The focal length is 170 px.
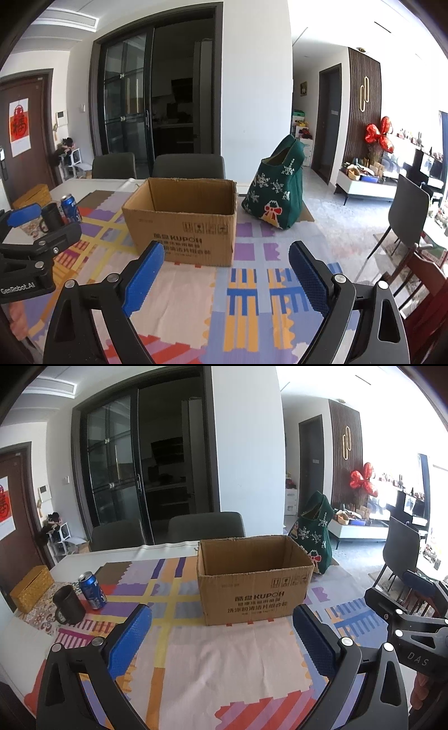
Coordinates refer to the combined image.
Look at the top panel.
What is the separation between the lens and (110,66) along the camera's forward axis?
1.210m

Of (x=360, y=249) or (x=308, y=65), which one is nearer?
(x=360, y=249)

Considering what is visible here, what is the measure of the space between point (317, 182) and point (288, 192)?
104.05 inches

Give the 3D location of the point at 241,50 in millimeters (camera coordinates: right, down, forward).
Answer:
(128, -1177, 1064)

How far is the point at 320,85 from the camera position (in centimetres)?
253.2

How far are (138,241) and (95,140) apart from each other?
1.951 meters

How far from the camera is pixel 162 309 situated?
257mm

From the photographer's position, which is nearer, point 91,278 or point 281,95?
point 91,278

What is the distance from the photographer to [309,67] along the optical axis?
109.41 inches

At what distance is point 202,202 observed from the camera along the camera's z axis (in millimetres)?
448

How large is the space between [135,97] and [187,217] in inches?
69.04

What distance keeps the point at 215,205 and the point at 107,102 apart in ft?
6.464

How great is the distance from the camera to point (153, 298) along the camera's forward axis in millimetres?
275

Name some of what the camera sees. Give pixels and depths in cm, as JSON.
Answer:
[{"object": "green bag", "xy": [275, 196], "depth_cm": 45.0}]

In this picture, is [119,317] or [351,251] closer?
[119,317]

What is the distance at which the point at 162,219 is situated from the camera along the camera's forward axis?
301mm

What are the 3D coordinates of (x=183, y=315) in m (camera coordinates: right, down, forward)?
(-0.080, 0.225, 0.251)

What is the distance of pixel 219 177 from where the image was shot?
32.15 inches
